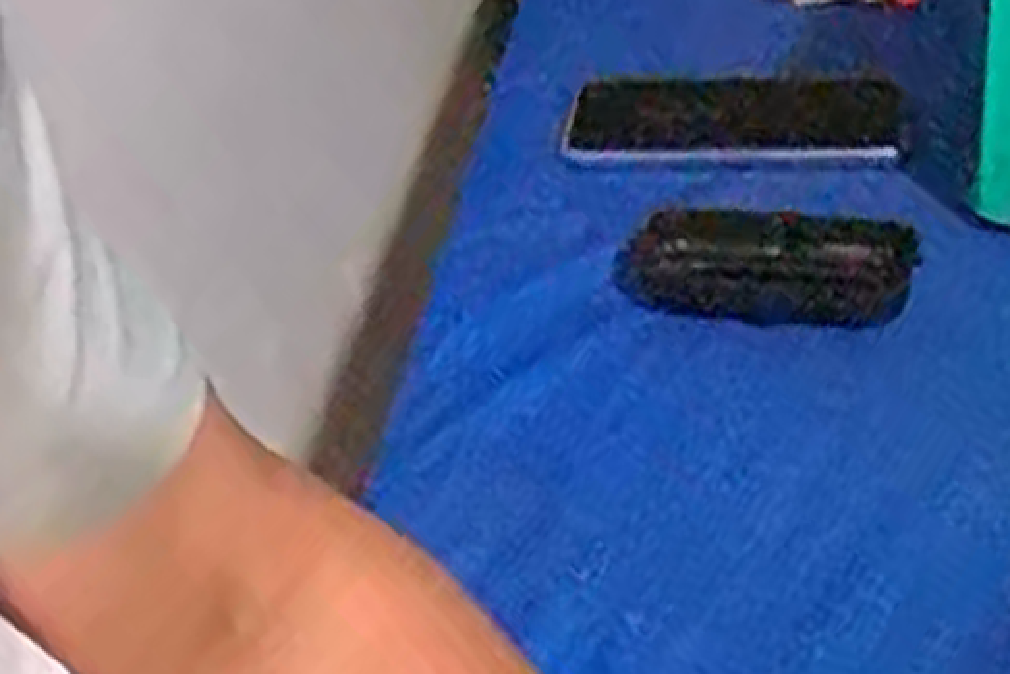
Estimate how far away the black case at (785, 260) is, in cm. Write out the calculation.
Opposite edges: (615, 258), (913, 275)
Real span ≈ 13.1 cm
Span in pixels = √((913 − 615)² + (275 − 258)²) = 298 px
Focal length ≈ 1460 px
Distance = focal length × real span ÷ span in pixels = 1460 × 13.1 ÷ 298 = 64.2 cm
